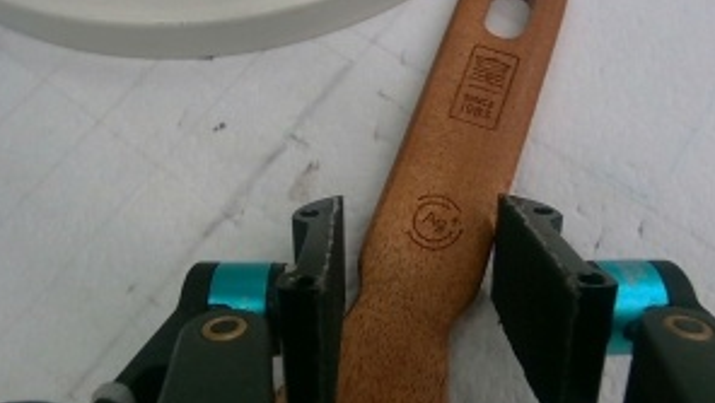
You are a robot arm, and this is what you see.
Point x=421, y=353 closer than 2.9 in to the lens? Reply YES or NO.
NO

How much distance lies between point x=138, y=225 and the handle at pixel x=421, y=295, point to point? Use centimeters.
Roughly 6.3 cm.

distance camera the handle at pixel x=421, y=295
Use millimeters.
About 100 mm.

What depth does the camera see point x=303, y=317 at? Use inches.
Approximately 2.7 in.

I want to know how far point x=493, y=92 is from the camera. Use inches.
Estimated at 4.4 in.

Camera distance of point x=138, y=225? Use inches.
Close to 4.5 in.

